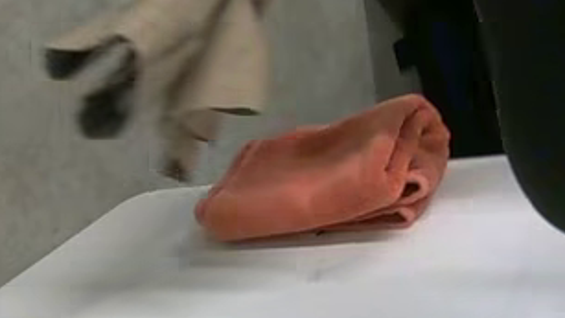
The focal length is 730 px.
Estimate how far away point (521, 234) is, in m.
0.548
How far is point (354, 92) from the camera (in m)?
1.620
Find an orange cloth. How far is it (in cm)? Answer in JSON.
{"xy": [368, 170], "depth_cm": 60.5}
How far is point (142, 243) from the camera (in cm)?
79.6
